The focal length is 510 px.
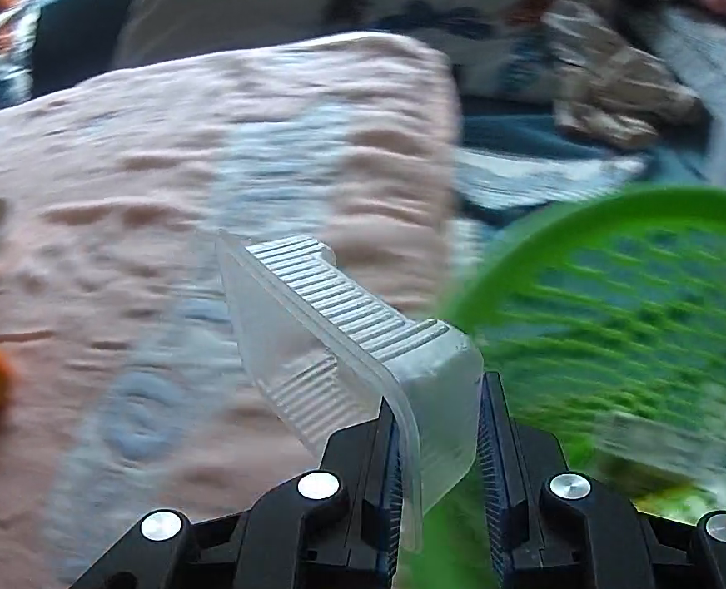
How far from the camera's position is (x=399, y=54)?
1.448 feet

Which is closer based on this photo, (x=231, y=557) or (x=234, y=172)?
(x=231, y=557)

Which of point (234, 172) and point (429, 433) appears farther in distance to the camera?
point (234, 172)

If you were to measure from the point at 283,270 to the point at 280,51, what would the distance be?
0.431 meters

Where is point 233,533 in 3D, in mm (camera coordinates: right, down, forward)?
(-22, 39, 76)

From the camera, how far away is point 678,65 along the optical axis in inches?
31.39

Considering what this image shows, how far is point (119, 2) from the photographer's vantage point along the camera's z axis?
1077mm

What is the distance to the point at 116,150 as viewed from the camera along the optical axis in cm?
40.2

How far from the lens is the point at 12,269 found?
1.048 ft

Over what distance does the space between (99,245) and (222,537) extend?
0.972 feet

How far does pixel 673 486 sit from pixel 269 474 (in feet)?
0.854

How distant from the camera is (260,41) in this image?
1024mm

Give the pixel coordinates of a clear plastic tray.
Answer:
[353, 336]

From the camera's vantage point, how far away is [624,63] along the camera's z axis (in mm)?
809

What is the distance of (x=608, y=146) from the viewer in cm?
78.5

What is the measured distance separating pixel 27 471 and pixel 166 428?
0.090m

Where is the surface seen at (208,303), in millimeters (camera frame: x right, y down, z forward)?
(-85, 6, 273)
